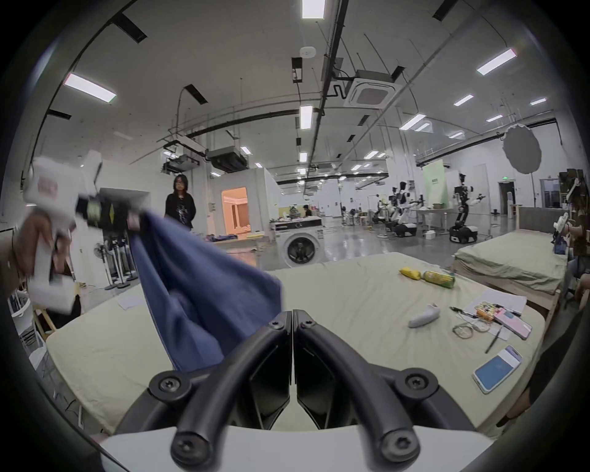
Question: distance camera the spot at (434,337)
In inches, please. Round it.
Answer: 13 in

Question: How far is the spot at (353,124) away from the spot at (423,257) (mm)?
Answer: 7647 mm

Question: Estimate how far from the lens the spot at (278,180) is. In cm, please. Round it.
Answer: 847 cm

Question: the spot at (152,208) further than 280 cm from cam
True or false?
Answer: True

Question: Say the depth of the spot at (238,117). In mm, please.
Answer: 5659 mm

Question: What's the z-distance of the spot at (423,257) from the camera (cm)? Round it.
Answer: 251 cm

